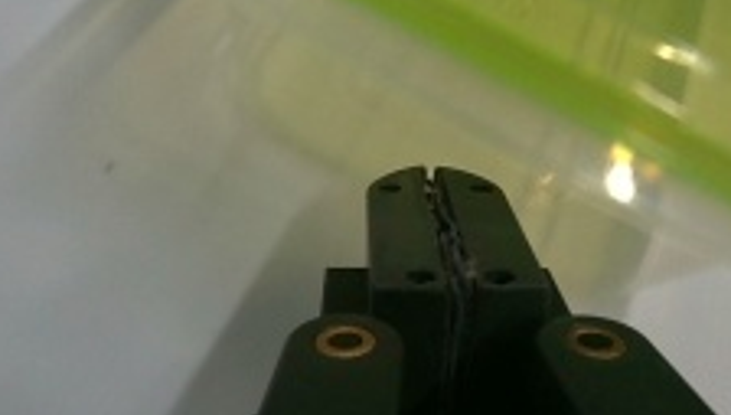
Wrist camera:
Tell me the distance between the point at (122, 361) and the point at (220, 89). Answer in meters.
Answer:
Somewhere around 0.052 meters.
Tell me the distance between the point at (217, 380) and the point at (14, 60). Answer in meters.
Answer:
Somewhere around 0.067 meters.
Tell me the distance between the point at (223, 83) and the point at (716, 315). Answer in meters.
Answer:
Somewhere around 0.102 meters.
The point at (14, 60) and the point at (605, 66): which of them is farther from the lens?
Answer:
the point at (605, 66)
